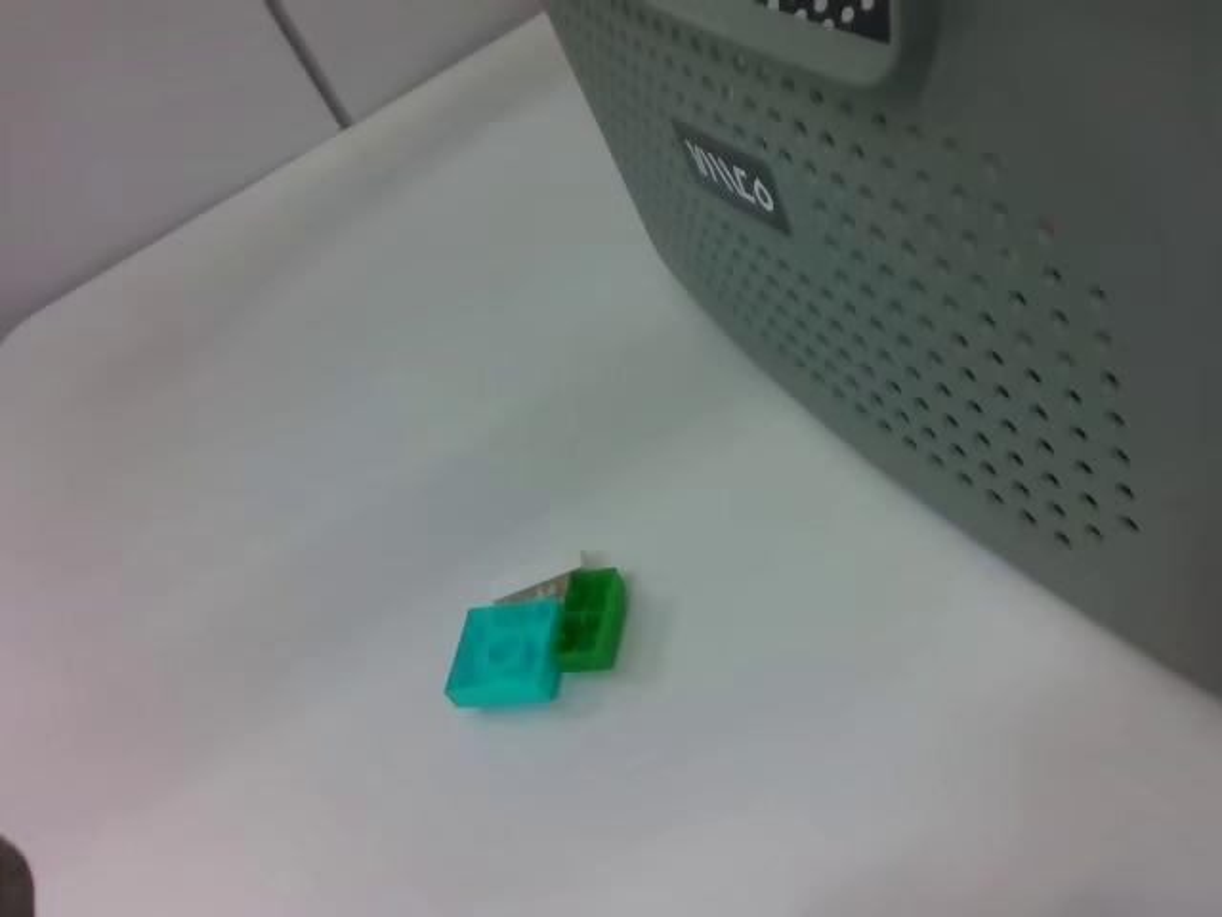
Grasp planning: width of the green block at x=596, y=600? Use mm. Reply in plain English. 19 millimeters or so.
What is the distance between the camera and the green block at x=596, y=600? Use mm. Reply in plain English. About 351 millimeters.
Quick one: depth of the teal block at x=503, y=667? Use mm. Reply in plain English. About 342 millimeters.
